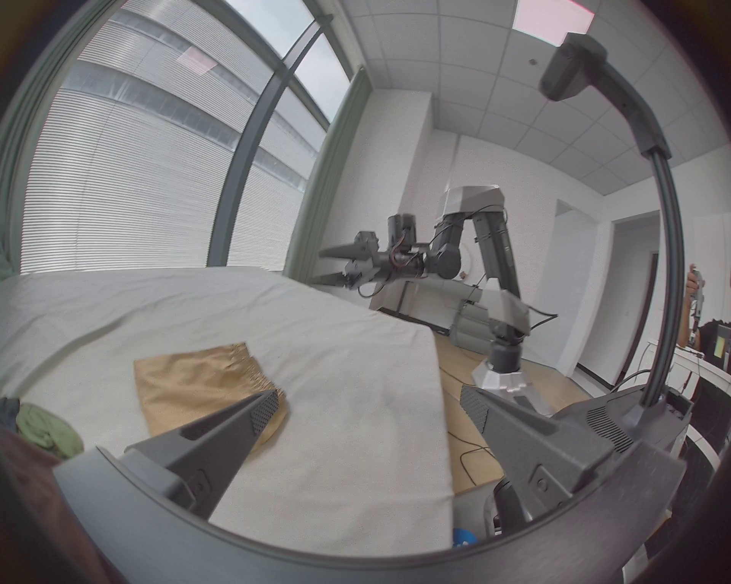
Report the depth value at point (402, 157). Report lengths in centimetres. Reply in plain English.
From the lens, point (402, 157) is about 194.4 centimetres away.

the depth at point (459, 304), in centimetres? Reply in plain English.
Point (459, 304) appears at a camera distance of 258.2 centimetres.

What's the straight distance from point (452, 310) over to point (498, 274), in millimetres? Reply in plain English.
The real-world distance between point (452, 310) and point (498, 274) is approximately 2471 millimetres.

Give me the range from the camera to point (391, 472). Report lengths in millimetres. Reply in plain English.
Measured from the camera, point (391, 472) is 257 millimetres away.

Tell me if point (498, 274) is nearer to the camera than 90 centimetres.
Yes.

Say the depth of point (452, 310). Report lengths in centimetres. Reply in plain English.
In this image, the depth of point (452, 310) is roughly 265.2 centimetres.

